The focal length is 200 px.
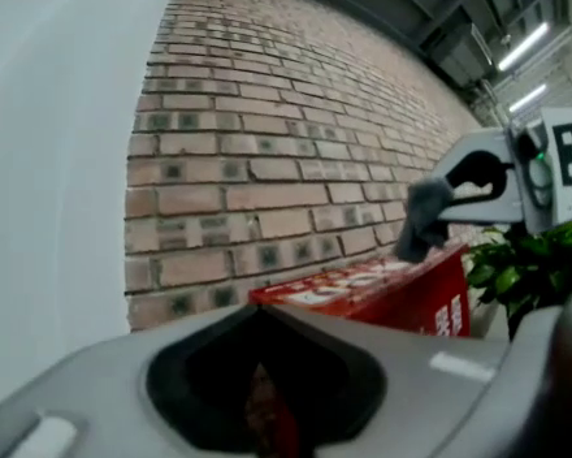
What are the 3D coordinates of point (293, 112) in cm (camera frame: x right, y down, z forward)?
(2.7, -30.7, 47.1)

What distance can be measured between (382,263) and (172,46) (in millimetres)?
760

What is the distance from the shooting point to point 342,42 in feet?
2.642

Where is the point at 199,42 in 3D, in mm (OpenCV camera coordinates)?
(-238, -563, 398)

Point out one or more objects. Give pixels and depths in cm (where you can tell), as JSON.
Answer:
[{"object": "cloth", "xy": [424, 223], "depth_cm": 16.5}, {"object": "green potted plant", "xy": [541, 262]}]

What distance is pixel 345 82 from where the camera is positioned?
64.6 centimetres

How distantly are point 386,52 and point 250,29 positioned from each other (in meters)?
1.280

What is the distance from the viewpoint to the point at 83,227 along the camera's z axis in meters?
0.164

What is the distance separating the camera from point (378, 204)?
531 millimetres

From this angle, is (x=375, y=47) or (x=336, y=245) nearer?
(x=336, y=245)

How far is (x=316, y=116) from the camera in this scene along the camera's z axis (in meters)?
0.508

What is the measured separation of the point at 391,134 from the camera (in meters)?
0.682

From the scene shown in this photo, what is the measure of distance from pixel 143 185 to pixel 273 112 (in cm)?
35.2

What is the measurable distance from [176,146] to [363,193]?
1.524 ft

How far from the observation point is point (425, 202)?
0.541 feet

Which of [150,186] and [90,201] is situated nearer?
[90,201]

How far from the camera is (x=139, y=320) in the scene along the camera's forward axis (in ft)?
0.784

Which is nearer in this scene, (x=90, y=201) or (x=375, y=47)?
(x=90, y=201)
